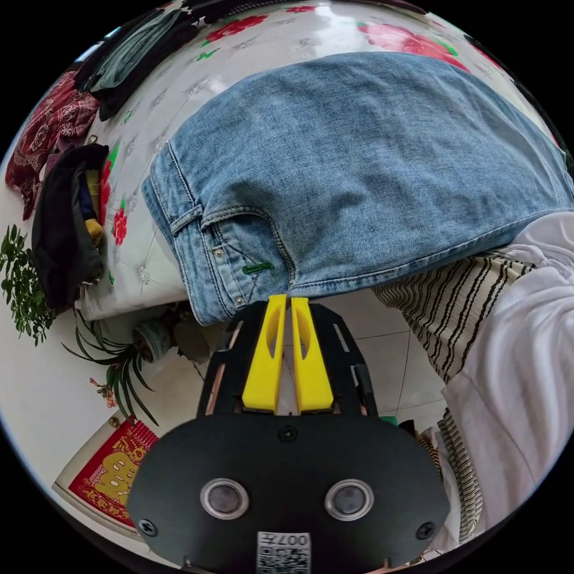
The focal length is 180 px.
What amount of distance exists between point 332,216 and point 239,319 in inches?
4.16

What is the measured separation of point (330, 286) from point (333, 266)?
17mm

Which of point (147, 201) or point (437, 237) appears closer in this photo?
point (437, 237)

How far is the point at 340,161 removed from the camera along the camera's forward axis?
0.401 feet

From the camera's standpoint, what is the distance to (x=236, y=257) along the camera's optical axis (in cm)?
16.9

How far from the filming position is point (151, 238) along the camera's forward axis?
0.215 meters

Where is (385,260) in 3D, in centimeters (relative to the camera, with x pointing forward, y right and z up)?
(13.1, 8.1, 2.3)

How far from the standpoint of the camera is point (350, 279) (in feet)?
0.474

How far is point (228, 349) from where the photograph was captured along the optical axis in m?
0.080

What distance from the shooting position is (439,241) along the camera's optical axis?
0.114 m

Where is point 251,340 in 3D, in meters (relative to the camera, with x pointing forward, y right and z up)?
(0.085, -0.018, -0.027)

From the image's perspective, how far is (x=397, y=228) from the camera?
0.409 feet

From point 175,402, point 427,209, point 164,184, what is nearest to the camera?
point 427,209

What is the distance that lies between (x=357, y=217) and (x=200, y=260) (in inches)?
5.91

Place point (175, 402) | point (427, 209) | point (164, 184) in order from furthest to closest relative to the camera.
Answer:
point (175, 402), point (164, 184), point (427, 209)

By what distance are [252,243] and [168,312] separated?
1175 millimetres

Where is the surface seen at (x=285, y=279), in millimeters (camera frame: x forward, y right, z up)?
(174, -2, 8)

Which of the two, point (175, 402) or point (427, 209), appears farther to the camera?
point (175, 402)

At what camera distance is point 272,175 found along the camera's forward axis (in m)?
0.127

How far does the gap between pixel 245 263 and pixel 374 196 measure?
0.435 feet

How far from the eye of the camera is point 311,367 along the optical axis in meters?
0.072

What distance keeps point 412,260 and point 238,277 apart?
0.534ft

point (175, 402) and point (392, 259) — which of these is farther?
point (175, 402)
